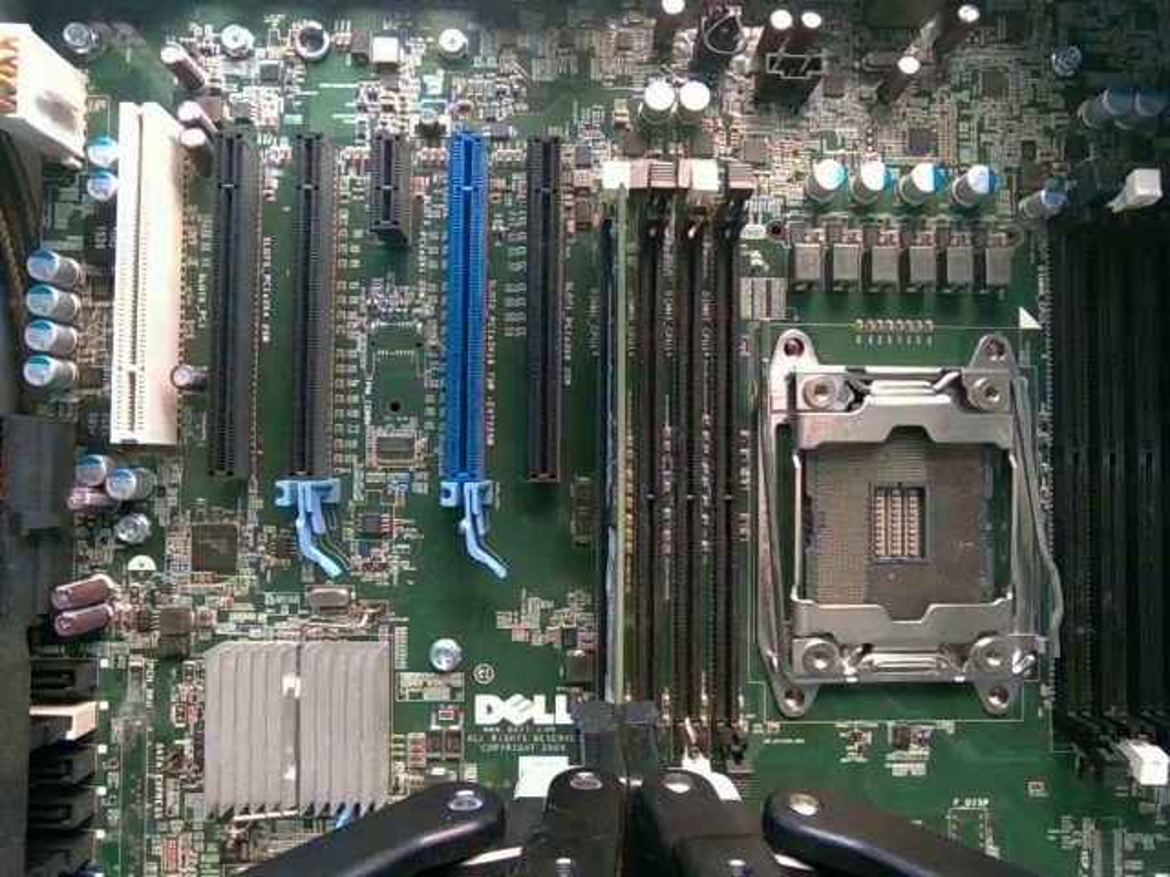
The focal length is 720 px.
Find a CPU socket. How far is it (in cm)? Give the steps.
Position in the image: (907, 567)
Endpoints: (909, 368), (909, 682)
Apparent size = 682 - 368 = 314 px
True size ~ 8.4 cm
Depth = focal length * true size / apparent size = 720 * 8.4 / 314 = 19.3 cm
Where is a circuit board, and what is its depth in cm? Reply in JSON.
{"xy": [289, 547], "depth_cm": 19.0}
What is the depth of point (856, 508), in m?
0.192
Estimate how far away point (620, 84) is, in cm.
19.7
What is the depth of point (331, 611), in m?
0.190
